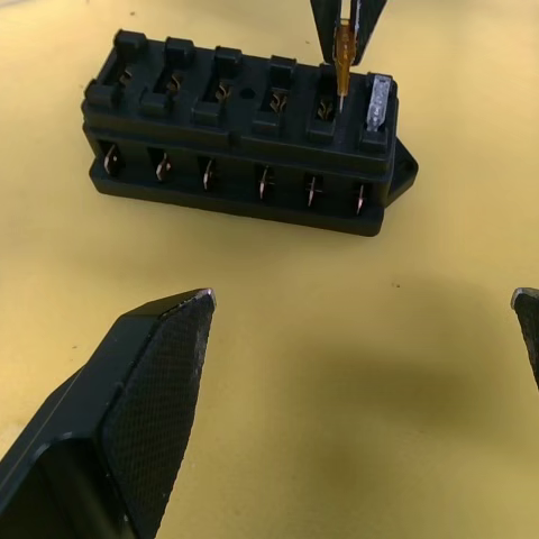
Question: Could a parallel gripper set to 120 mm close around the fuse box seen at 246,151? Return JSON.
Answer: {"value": true}

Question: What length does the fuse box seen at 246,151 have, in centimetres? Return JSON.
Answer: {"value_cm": 10.0}

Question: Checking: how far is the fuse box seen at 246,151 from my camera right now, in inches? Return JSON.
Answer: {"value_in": 4.9}

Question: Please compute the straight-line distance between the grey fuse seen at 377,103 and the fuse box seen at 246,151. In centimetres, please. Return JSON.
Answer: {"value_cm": 4.0}

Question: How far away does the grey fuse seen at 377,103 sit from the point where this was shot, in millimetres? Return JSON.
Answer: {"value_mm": 126}

